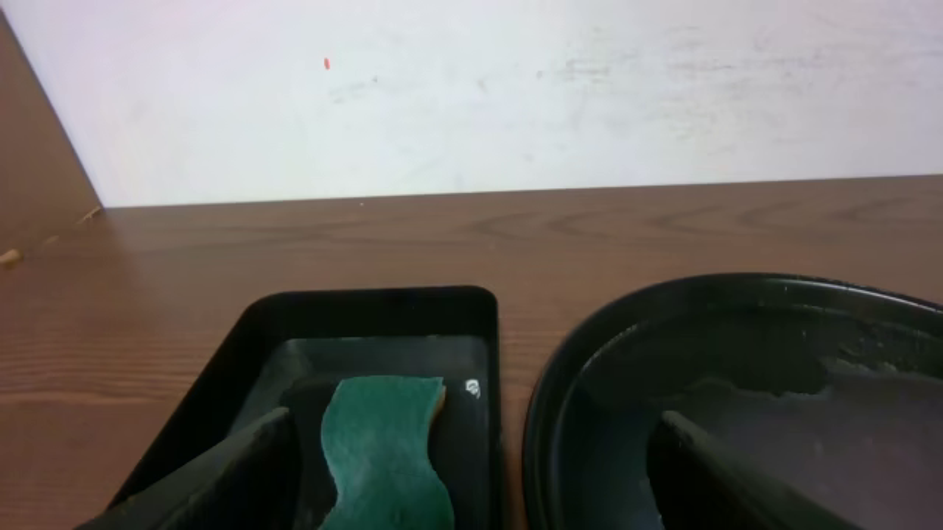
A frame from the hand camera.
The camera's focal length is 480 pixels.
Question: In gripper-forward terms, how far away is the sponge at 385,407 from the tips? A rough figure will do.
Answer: 14 cm.

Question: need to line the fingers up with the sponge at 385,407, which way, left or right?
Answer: I'd say left.

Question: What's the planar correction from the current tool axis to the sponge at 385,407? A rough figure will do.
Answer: Move the gripper 5 cm to the left and 12 cm down.

